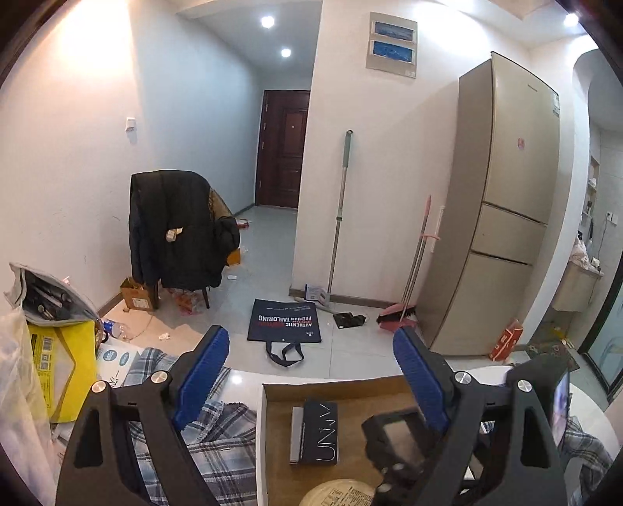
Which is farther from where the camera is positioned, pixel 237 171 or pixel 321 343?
pixel 237 171

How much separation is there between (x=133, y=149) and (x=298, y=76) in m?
3.167

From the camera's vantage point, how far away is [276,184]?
4004 mm

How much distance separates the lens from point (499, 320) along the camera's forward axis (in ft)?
3.569

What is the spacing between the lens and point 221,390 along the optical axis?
0.809 ft

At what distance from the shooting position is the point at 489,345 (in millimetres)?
1174

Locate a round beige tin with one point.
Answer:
(339,494)

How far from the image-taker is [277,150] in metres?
3.767

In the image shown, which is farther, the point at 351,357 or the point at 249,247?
the point at 249,247

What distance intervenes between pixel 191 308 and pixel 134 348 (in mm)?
1288

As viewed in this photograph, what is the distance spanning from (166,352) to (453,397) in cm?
140.2

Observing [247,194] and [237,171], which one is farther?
[247,194]

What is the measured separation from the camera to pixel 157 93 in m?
1.241

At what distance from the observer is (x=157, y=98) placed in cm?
127.1

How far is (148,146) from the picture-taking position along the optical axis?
1.388 meters

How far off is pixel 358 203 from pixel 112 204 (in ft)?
5.495

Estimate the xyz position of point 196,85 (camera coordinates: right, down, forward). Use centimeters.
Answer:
(-114.4, -176.3, 168.4)

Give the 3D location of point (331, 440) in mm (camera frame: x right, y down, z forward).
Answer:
(19, 161, 173)
